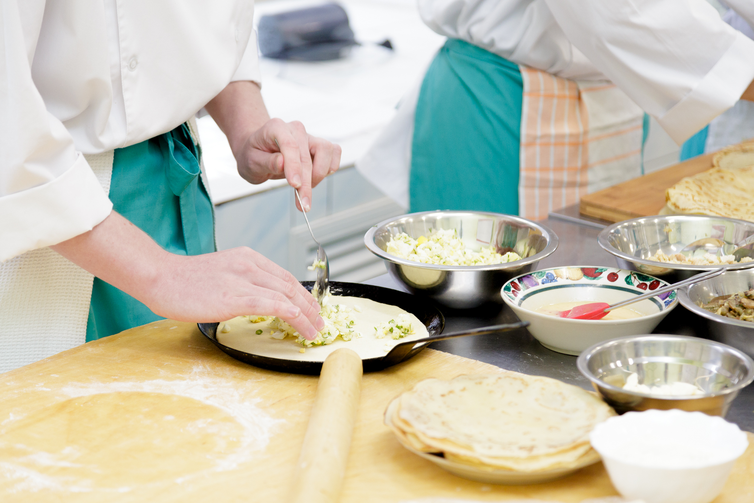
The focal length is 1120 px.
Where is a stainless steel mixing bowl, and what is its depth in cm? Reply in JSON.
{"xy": [475, 238], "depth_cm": 134.9}
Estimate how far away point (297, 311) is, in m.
1.089
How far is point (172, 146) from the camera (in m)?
1.321
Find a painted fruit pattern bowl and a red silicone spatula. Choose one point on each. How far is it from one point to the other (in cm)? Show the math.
Painted fruit pattern bowl: at (588, 278), depth ≈ 121.2 cm
Red silicone spatula: at (606, 307), depth ≈ 113.1 cm
Difference in the image plane ≈ 2.8 cm
Depth difference = 121.2 − 113.1 = 8.1 cm
Straight-line distance = √(difference in the image plane² + depth difference²) = √(2.8² + 8.1²) = 8.6 cm
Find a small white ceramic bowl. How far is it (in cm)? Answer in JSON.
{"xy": [588, 291], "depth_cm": 120.1}
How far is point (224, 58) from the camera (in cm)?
131.9
